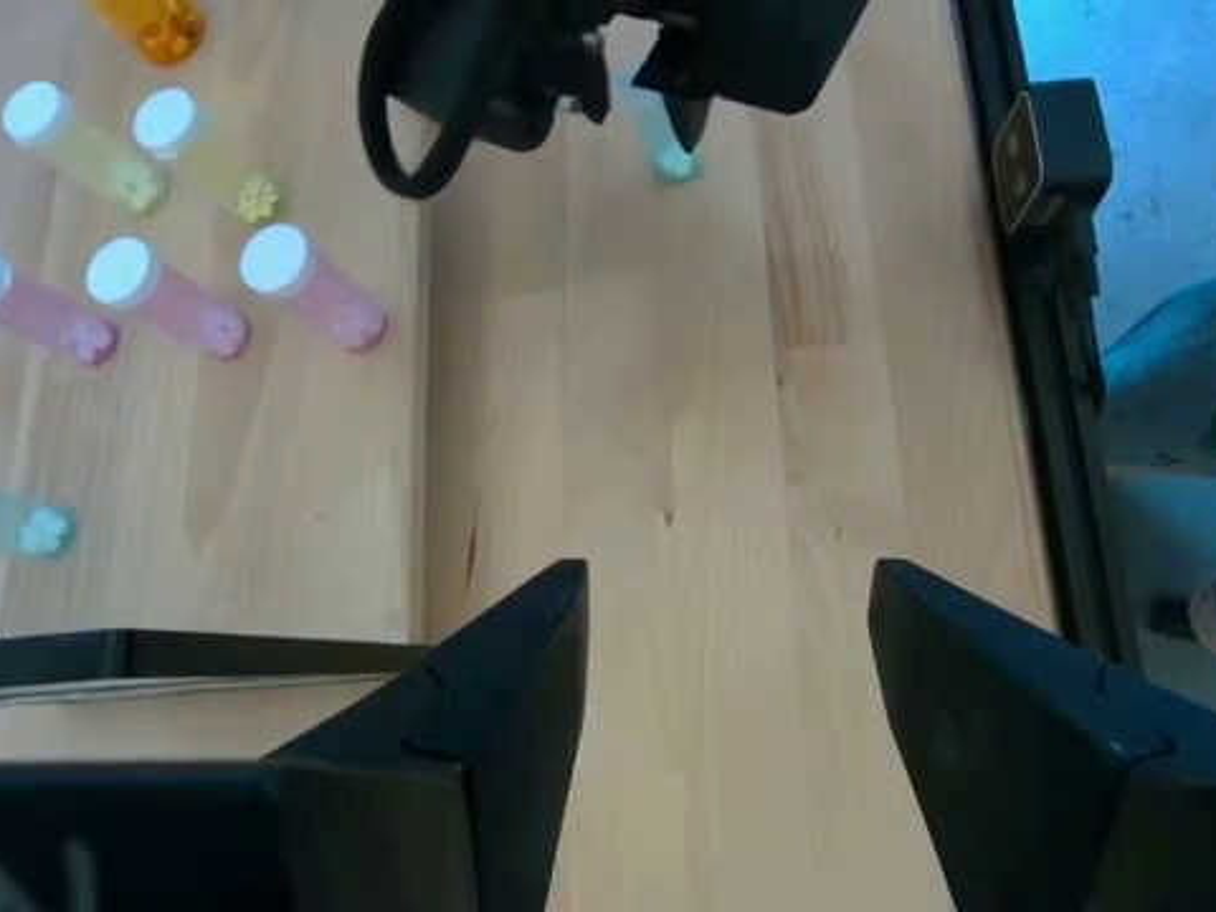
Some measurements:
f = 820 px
<question>Estimate the white cap at <122, 274>'s real width, not how big it looks in the image. No need to be exact.</question>
<answer>3 centimeters</answer>
<question>Distance between the pink bottle at <21, 305> and the small bottle at <117, 173> please
No need to be exact.</question>
<answer>8 centimeters</answer>
<question>Depth-wise, which is further back, the small bottle at <117, 173> or the white cap at <122, 274>?</question>
<answer>the small bottle</answer>
